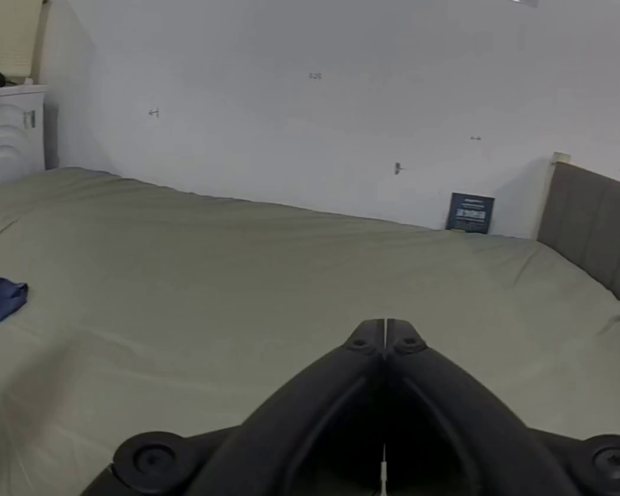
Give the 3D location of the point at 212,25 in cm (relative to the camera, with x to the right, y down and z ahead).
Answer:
(-41.3, -80.2, 105.7)

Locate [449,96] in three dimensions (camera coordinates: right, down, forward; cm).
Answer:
(45.1, -49.5, 95.6)

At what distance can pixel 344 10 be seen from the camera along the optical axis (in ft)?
3.044

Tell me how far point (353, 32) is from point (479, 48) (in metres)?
0.431

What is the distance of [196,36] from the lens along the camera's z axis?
42.91 inches

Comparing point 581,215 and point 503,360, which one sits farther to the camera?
point 581,215

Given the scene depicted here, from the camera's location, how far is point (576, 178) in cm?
87.9

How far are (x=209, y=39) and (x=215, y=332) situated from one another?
1.072 metres

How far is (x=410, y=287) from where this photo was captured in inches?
28.96

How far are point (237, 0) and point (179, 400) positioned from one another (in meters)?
1.235

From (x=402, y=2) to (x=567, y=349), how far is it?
110.3 cm

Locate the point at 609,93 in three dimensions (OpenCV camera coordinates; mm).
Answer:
(1056, -519, 769)

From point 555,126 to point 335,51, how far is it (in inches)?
32.55

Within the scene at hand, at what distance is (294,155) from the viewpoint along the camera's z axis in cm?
117.6

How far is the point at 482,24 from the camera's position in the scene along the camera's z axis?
823 mm

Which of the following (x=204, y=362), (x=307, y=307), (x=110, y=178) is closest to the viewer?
(x=204, y=362)

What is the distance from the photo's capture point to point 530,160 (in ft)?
3.155

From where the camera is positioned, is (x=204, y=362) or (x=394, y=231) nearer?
(x=204, y=362)

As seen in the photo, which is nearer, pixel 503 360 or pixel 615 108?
pixel 503 360

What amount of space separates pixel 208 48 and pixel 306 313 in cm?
105.1

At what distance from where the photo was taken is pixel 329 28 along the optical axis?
0.966m

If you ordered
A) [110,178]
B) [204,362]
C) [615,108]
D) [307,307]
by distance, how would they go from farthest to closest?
1. [110,178]
2. [615,108]
3. [307,307]
4. [204,362]

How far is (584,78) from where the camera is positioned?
781mm
